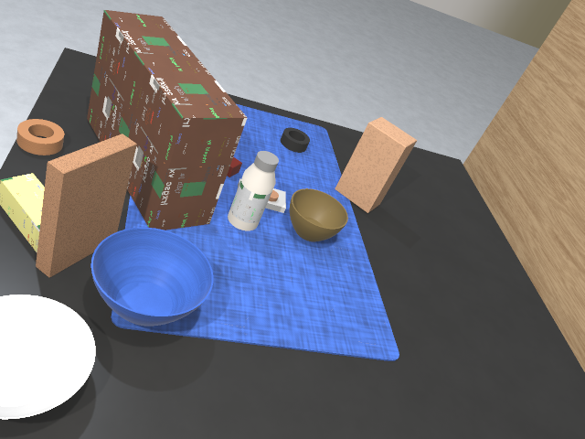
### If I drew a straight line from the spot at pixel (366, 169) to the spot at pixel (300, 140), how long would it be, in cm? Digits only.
17.4

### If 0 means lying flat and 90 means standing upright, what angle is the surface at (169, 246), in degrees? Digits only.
65

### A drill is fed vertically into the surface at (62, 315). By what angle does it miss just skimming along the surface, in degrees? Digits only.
40

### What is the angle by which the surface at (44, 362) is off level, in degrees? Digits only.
0

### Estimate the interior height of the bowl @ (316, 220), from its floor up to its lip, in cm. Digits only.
4.0

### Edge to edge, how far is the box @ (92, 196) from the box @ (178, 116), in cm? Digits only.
4.7

